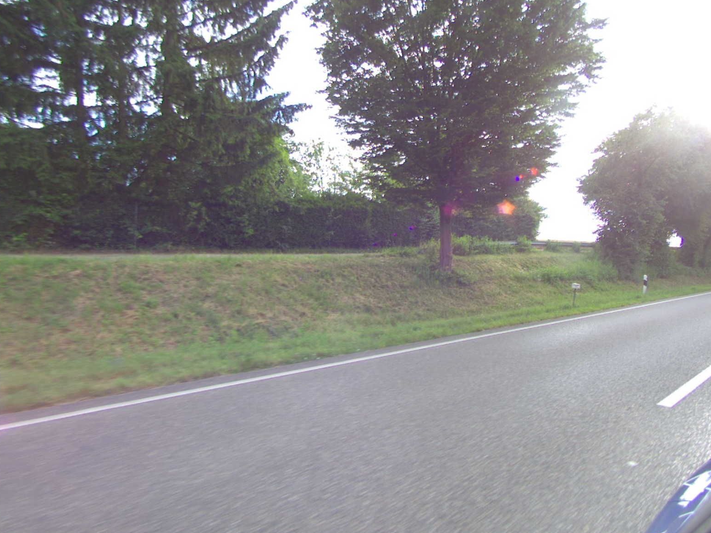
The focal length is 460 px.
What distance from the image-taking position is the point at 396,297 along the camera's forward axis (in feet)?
45.0

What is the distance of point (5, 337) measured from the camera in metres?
6.97

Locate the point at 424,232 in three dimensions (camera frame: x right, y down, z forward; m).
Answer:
(3.90, -1.88, 26.24)

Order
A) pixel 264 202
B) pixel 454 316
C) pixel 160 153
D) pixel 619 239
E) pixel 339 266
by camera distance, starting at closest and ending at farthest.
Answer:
pixel 454 316 < pixel 339 266 < pixel 160 153 < pixel 264 202 < pixel 619 239

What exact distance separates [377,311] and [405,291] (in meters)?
2.15

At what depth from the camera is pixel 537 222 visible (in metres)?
35.6

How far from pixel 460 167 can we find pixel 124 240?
11.4 meters

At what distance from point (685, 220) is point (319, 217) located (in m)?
31.1

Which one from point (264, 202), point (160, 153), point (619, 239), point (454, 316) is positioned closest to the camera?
point (454, 316)

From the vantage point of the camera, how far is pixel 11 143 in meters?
12.1

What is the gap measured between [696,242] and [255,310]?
46.2 m

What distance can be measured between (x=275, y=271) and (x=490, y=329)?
5.68 meters

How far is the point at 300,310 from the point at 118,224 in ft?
26.2

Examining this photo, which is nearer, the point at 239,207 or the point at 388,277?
the point at 388,277

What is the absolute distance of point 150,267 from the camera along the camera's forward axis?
33.6 feet

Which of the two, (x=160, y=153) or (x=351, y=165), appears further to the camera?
(x=351, y=165)

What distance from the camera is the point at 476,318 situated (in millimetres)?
12051

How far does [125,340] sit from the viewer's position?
779 cm

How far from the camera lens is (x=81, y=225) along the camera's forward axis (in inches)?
544

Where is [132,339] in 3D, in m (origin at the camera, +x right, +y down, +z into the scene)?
(-3.93, 1.24, 7.83)

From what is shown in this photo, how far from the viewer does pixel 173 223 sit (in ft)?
53.8

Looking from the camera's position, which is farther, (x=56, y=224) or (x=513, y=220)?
(x=513, y=220)

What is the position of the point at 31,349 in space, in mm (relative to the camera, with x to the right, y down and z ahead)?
(-5043, 1240, 6852)
